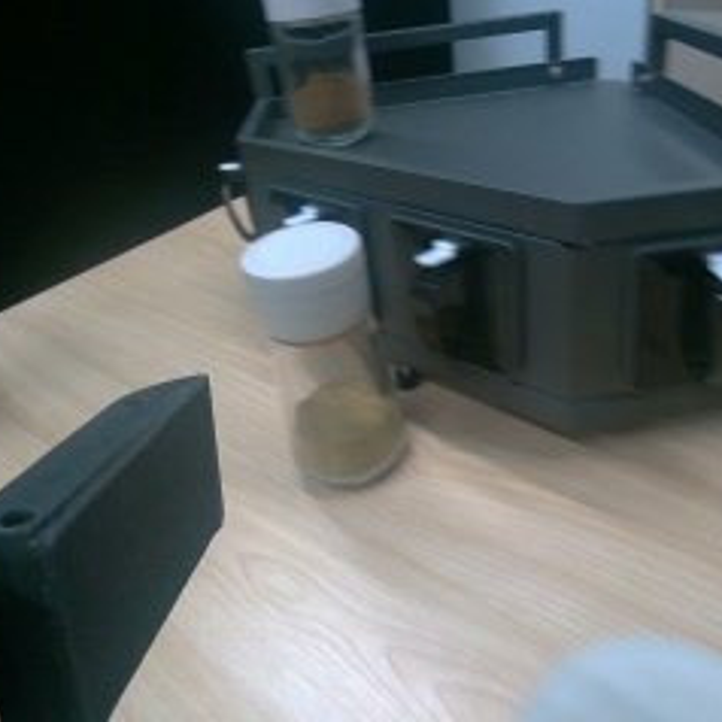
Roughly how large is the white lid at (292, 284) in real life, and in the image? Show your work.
Physical span ≈ 5.4 cm
Edge pixels: (253, 293), (366, 270)
Span in the image = √((366 - 253)² + (293 - 270)²) = 115 px
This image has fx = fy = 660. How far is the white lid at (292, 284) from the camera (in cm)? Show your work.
Distance = focal length · physical span / span in the image = 660 · 5.4 / 115 = 31.0 cm
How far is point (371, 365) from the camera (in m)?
0.343
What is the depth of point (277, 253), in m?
0.314
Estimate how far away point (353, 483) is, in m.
0.354
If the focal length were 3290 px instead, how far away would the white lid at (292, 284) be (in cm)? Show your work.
Distance = focal length · physical span / span in the image = 3290 · 5.4 / 115 = 154.5 cm
